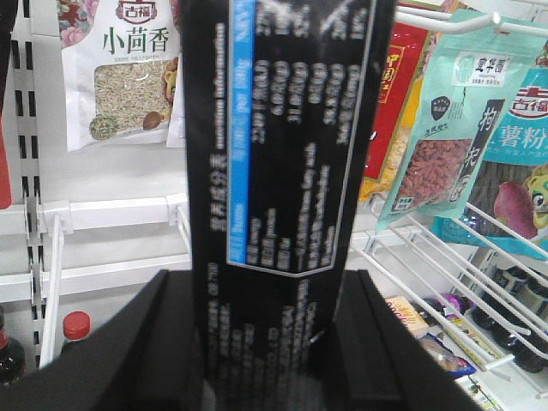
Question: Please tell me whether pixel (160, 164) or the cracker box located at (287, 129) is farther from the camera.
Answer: pixel (160, 164)

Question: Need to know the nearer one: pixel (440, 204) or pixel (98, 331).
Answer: pixel (98, 331)

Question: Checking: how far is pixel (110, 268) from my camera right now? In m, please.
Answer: 0.560

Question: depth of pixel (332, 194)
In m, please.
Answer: 0.081

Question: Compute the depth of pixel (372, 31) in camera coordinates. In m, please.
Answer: 0.063

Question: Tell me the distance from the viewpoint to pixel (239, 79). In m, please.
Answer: 0.070

